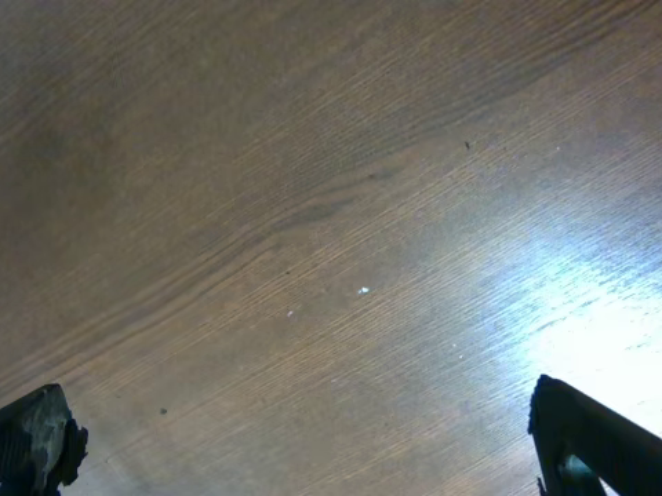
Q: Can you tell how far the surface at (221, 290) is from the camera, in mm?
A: 325
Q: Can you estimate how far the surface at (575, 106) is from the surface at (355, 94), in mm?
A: 149
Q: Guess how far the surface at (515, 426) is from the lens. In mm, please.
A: 348
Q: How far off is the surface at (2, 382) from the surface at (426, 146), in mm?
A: 372
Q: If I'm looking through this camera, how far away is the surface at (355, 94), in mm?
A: 311
